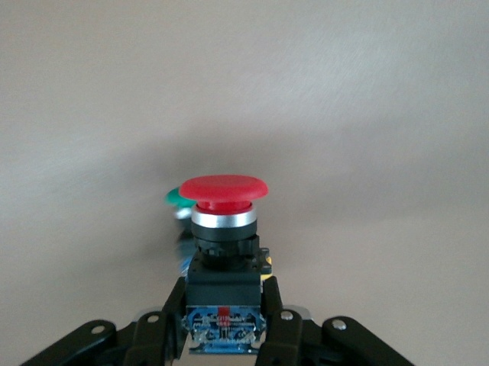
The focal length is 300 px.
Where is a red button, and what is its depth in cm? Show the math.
Pixel: (219, 194)
Edge pixels: (180, 194), (265, 194)
Span in pixels = 265 - 180 = 85 px
Real span ≈ 4.1 cm
Distance = focal length × real span / span in pixels = 300 × 4.1 / 85 = 14.5 cm
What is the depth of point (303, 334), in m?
0.111
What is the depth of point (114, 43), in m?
0.233
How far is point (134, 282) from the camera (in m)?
0.279
